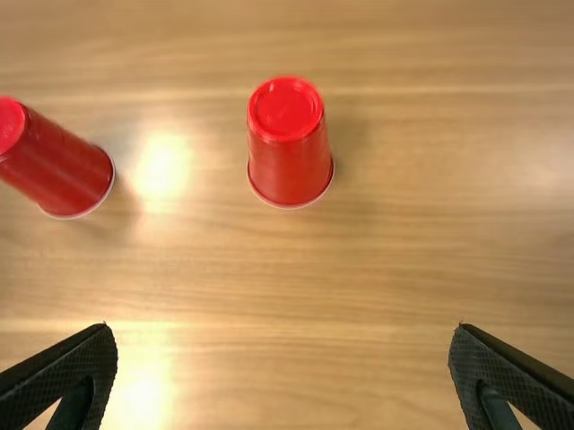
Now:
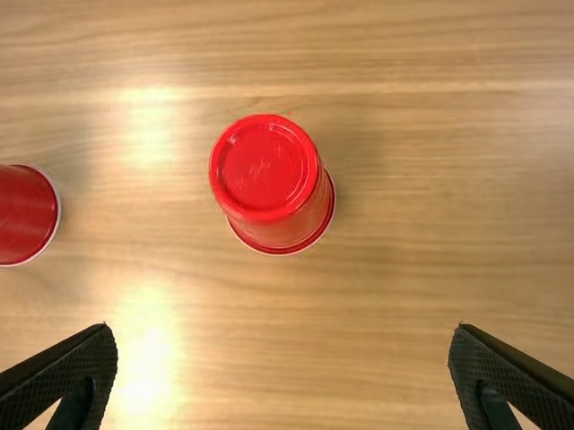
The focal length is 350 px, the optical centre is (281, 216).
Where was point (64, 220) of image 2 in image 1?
[116, 184]
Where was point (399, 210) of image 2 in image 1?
[383, 175]
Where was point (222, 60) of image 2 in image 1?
[248, 70]
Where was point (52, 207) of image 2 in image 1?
[108, 174]
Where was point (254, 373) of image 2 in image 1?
[268, 302]
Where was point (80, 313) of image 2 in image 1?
[124, 256]
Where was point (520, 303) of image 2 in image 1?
[481, 244]
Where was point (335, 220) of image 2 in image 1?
[334, 183]
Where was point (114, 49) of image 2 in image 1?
[166, 62]
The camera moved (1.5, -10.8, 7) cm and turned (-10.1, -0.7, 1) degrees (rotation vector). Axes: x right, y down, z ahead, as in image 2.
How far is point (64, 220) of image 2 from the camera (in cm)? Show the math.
Match in image 1: (116, 184)
Lens distortion: small
Without the rotation = (116, 184) rotated by (10.1, 0.7, -1) degrees = (115, 123)
Shift in y = 123 - 220 = -97 px
Pixels from centre = 123 - 216 = -93 px
Depth = (focal length * move down - pixels from centre * move ahead) / shift = (350 * (-10.8) - (-93) * 7) / (-97) = (-3780 - (-651)) / (-97) = -3129 / (-97) = 32.3 cm
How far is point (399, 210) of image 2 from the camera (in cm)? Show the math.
Match in image 1: (383, 175)
Lens distortion: small
Without the rotation = (383, 175) rotated by (10.1, 0.7, -1) degrees = (390, 108)
Shift in y = 108 - 210 = -102 px
Pixels from centre = 108 - 216 = -108 px
Depth = (focal length * move down - pixels from centre * move ahead) / shift = (350 * (-10.8) - (-108) * 7) / (-102) = (-3780 - (-756)) / (-102) = -3024 / (-102) = 29.6 cm
